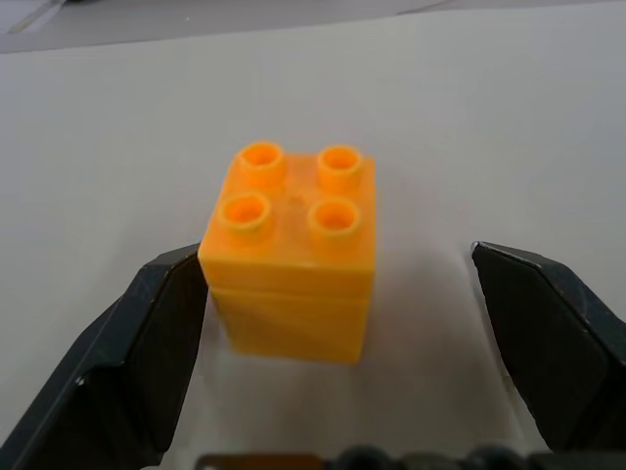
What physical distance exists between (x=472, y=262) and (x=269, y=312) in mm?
60

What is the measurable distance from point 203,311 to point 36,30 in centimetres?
28.6

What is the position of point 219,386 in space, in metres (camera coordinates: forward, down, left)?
(0.090, 0.035, 0.022)

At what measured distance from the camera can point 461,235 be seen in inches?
4.45

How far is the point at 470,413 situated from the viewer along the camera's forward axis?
0.08 meters

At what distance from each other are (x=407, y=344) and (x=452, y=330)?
12mm

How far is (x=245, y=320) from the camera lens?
8.5 centimetres

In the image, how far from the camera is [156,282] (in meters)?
0.07

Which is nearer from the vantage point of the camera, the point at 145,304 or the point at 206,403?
the point at 145,304

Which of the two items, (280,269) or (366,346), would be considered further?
(366,346)

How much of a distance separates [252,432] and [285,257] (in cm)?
4.1

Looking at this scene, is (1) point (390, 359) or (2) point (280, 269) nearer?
(2) point (280, 269)

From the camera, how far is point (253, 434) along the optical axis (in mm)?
83

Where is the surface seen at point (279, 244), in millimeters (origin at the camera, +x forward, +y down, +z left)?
(73, 2, 6)

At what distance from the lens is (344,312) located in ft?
0.26

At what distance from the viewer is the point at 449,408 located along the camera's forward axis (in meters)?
0.08

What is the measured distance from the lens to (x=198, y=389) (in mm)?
89

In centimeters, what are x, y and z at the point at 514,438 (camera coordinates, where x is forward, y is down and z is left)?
(7.9, 4.2, -4.2)

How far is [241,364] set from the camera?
93 millimetres
